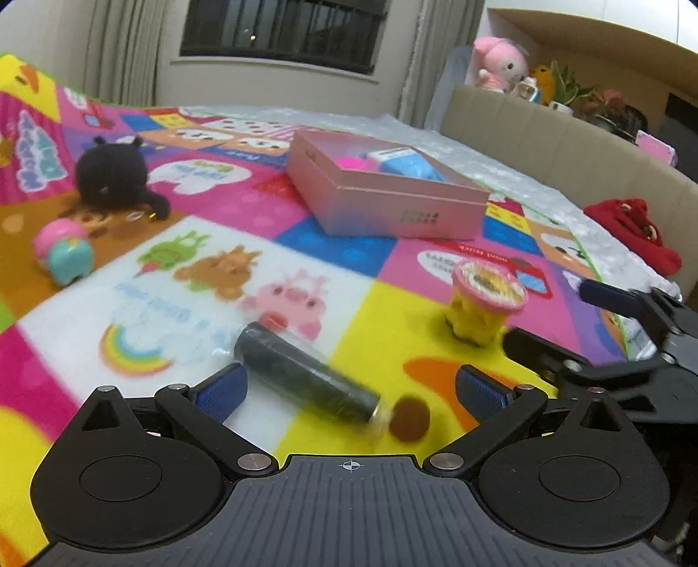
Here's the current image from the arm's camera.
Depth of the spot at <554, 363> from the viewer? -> Roughly 13.2 centimeters
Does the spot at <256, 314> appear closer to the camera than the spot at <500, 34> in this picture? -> Yes
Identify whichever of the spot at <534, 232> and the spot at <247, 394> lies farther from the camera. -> The spot at <534, 232>
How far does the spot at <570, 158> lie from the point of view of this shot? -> Roughly 98.8 centimeters
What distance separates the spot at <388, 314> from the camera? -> Roughly 22.3 centimeters
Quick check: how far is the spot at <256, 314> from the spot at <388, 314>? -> Roughly 8.8 centimeters
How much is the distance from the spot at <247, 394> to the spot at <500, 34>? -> Roughly 212.1 centimeters
